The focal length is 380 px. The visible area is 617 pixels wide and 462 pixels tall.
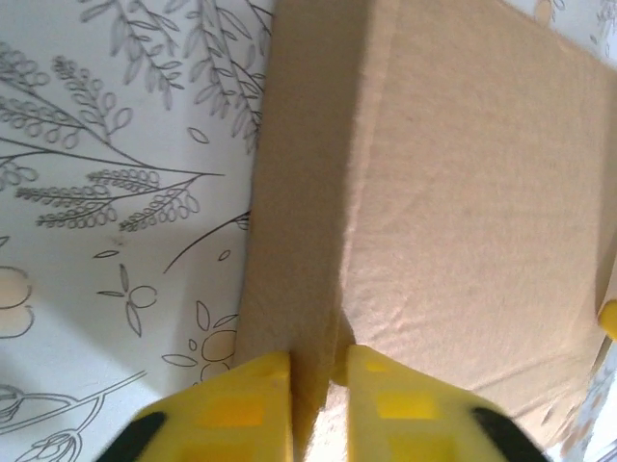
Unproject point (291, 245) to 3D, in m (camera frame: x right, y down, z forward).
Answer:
(-0.005, 0.004, 0.101)

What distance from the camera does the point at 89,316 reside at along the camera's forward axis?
9.2 cm

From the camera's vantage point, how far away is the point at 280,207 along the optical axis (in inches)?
4.05

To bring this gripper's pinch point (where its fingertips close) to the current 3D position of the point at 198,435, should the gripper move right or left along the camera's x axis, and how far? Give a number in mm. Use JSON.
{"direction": "left", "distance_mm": 20}

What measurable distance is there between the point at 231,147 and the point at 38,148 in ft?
0.139

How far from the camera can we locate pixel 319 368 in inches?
3.72

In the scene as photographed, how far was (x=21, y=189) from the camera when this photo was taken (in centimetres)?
7.7

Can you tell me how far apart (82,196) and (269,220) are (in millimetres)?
45

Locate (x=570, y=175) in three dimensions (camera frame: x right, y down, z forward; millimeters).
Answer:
(144, -31, 207)

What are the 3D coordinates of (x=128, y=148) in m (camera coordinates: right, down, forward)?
(-0.042, -0.019, 0.086)

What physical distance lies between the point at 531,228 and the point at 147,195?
18.6 centimetres

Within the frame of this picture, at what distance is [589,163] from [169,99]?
23.6 cm

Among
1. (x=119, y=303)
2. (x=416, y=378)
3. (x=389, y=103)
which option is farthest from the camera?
(x=389, y=103)

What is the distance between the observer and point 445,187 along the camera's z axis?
14.1 centimetres

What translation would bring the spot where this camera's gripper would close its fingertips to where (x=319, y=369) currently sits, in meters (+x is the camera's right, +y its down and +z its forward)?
(0.000, 0.000, 0.001)

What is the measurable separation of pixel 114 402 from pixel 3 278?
0.045 m

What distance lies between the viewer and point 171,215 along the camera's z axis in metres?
0.096

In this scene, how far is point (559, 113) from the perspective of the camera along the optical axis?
0.182m

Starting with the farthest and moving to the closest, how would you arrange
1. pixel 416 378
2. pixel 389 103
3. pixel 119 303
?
1. pixel 389 103
2. pixel 119 303
3. pixel 416 378

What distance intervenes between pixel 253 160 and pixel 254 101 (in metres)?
0.016

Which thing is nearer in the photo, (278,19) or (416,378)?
(416,378)

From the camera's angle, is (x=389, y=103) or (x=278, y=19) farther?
(x=389, y=103)

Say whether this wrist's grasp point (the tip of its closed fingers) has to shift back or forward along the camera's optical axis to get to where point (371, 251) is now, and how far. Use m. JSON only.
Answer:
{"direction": "forward", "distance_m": 0.031}

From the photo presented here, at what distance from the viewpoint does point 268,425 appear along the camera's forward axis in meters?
0.060

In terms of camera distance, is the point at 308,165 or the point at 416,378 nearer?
the point at 416,378

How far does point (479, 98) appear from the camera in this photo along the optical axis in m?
0.141

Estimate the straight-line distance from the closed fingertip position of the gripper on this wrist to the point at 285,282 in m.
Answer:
0.024
